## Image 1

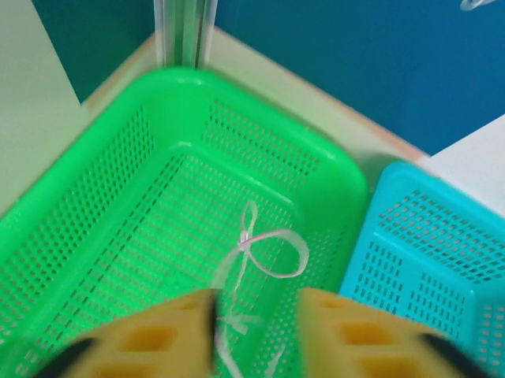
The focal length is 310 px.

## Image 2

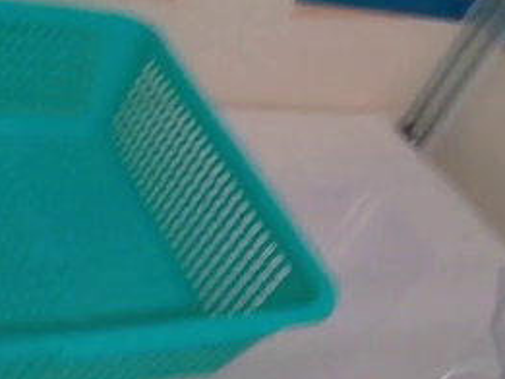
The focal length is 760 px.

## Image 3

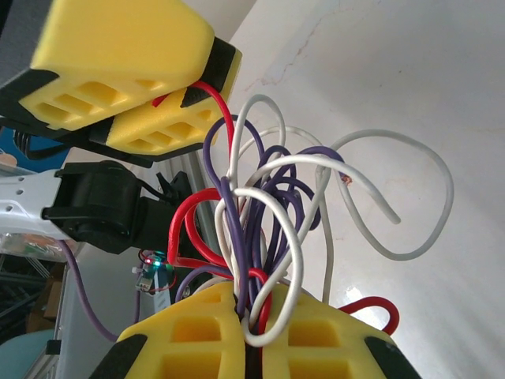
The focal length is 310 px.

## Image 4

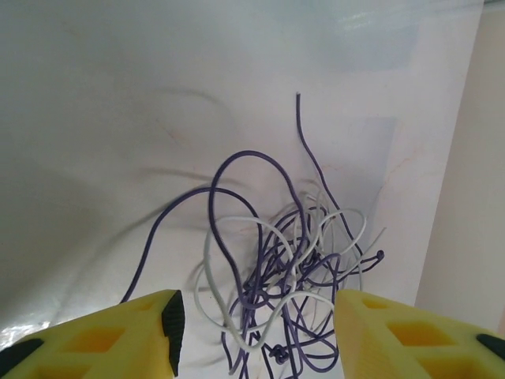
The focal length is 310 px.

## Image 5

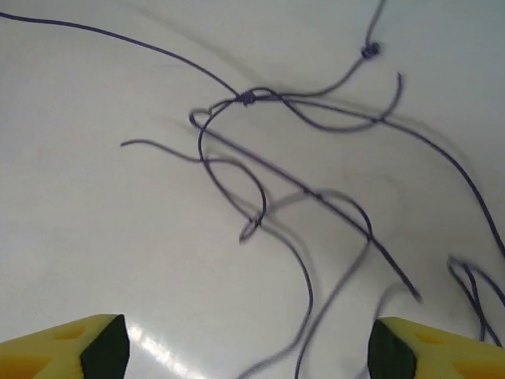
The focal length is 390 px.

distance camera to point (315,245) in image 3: 243 millimeters
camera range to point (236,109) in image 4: 141 millimeters
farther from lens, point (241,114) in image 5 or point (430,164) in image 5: point (241,114) in image 5
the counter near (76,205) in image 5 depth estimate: 240 millimeters
